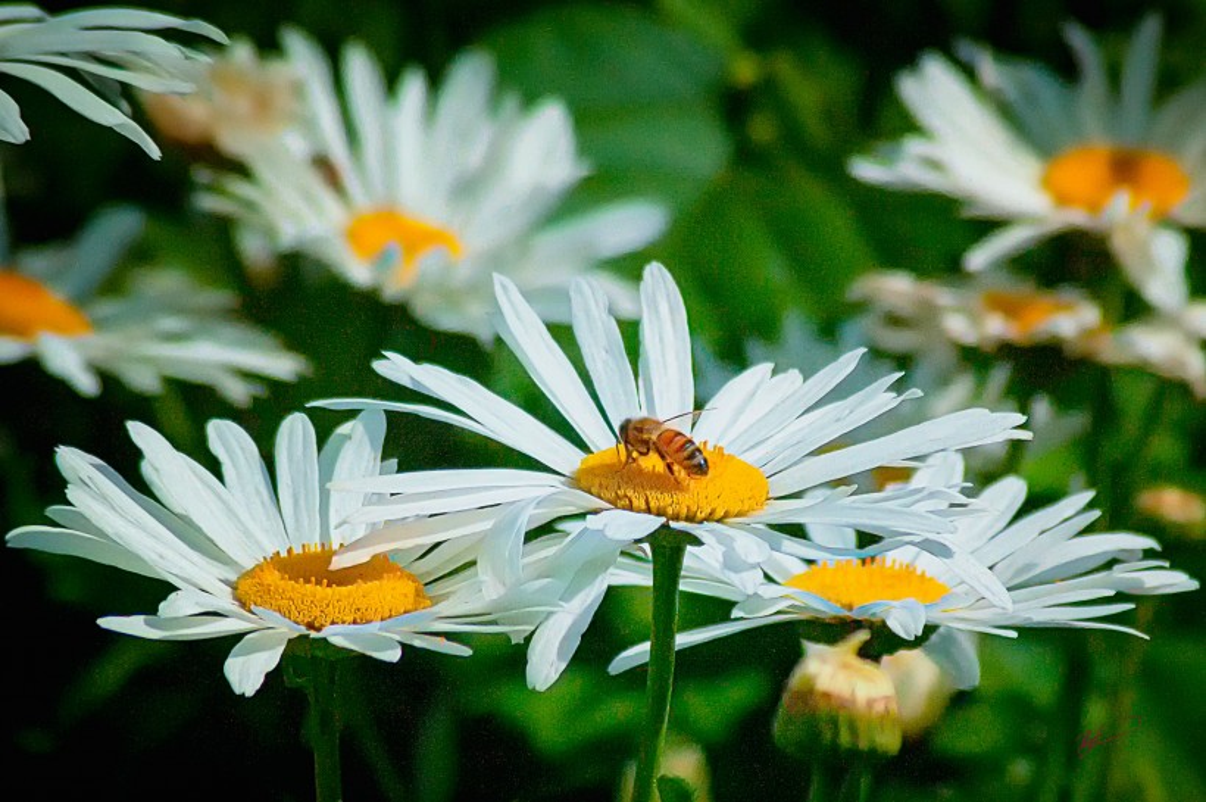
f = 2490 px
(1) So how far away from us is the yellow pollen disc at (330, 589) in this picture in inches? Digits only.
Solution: 12.1
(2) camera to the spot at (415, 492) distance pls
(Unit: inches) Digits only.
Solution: 12.0
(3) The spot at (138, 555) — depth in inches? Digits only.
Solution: 11.9
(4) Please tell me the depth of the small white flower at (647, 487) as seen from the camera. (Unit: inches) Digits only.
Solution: 12.4
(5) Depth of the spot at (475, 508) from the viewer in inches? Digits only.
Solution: 12.2
